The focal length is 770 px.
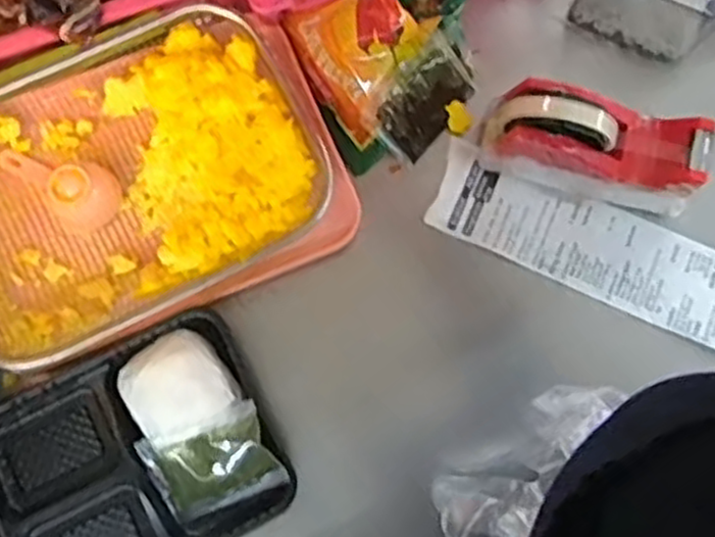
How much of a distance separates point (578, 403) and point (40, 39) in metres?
0.497

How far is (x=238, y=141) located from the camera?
58.9cm

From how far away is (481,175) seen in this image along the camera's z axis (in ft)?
2.083

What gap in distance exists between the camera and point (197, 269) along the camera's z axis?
0.571 m

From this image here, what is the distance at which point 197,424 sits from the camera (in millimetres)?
554

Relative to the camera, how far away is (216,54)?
607mm

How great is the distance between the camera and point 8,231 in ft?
2.006

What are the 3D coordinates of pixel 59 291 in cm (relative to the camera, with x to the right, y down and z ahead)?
(-23.4, 1.8, 60.1)

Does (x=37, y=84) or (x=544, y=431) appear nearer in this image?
(x=544, y=431)

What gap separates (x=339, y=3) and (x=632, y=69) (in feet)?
0.891

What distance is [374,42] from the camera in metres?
0.587

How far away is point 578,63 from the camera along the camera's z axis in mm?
695

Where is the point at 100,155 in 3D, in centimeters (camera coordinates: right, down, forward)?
(-21.2, -9.3, 62.7)

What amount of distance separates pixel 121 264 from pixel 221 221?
9.6 centimetres

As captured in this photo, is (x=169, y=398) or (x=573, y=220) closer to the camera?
(x=169, y=398)

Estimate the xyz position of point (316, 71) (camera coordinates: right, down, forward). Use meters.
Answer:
(-0.034, -0.163, 0.632)

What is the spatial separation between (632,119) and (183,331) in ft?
1.241

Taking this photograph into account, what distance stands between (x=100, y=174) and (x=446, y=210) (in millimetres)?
279

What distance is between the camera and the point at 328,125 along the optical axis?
63.8 centimetres

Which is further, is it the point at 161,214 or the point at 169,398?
the point at 161,214
